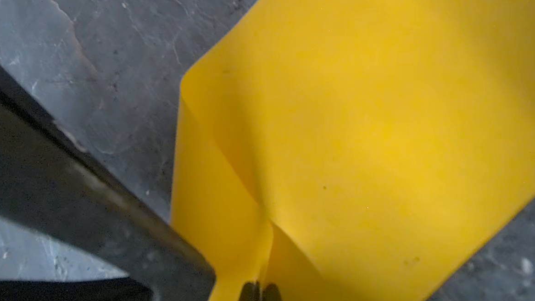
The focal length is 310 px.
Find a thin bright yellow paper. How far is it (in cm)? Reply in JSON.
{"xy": [426, 68], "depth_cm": 9.0}
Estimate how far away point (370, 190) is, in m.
0.091
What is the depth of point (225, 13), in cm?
11.7
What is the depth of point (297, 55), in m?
0.104
